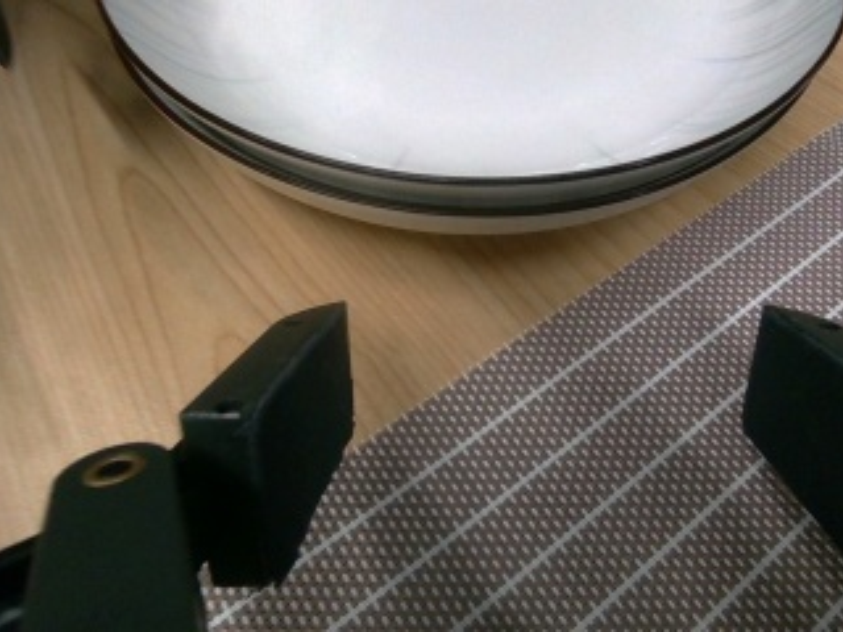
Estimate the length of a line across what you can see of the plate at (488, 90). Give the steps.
True size ≈ 12.0 cm
Edges: (169, 117), (781, 117)
Apparent size = 781 - 169 = 612 px
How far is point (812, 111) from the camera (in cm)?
16.6
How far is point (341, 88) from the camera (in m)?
0.146
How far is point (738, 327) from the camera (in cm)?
13.0
